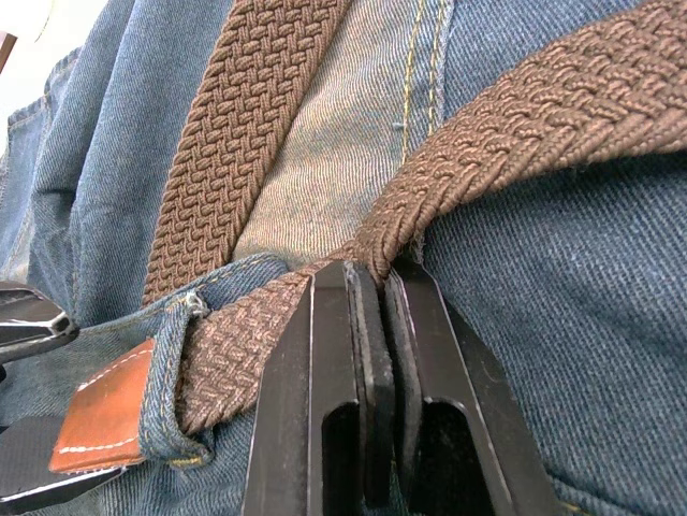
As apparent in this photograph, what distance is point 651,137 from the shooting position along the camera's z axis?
0.202 ft

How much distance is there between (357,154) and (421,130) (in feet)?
0.067

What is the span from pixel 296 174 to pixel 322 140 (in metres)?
0.014

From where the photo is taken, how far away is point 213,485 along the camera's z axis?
0.100 meters

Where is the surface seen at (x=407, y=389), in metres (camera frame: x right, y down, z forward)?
(0.010, 0.021, 0.061)

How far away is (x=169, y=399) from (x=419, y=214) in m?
0.071

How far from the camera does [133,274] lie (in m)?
0.155

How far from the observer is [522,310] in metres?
0.081

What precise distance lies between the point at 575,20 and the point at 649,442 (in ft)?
0.264

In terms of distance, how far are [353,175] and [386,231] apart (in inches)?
1.54

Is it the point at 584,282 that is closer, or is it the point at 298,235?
the point at 584,282

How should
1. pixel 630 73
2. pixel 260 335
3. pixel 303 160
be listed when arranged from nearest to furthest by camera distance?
pixel 630 73, pixel 260 335, pixel 303 160

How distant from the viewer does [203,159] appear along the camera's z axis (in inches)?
5.50

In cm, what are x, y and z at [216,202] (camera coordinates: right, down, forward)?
(-4.2, -1.5, 14.0)

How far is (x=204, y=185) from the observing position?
14.0cm

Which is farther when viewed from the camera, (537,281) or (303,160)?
(303,160)

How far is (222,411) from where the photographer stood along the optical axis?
0.306 ft

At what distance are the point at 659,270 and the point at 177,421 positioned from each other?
0.341 ft

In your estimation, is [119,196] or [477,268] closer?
[477,268]

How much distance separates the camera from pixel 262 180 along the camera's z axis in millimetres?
137

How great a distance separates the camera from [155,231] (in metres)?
0.145

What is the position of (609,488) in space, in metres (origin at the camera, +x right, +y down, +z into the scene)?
(0.046, 0.041, 0.068)

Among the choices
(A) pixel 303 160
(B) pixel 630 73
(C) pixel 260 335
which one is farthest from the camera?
(A) pixel 303 160
